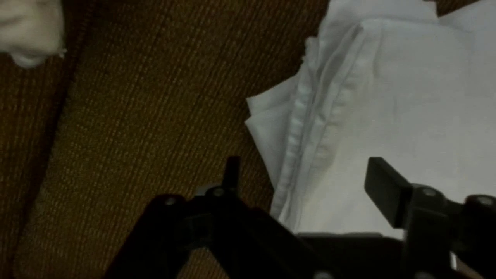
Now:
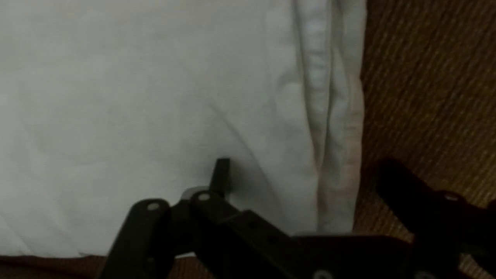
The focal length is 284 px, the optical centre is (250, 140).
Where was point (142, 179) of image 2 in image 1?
hidden
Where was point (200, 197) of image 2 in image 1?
on the gripper
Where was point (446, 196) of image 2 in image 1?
on the gripper
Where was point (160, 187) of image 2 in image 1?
hidden
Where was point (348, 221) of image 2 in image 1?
hidden
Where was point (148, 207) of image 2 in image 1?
on the gripper
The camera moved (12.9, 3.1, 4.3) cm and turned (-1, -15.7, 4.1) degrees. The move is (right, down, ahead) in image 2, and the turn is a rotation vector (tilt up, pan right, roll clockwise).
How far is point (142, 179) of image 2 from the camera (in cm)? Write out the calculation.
Same point in image 1: hidden, so can't triangulate
Depth by eye ≈ 16.8 cm
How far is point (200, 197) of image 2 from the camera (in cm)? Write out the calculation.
Same point in image 1: it moves with the camera, so can't triangulate
Depth by eye ≈ 11.4 cm
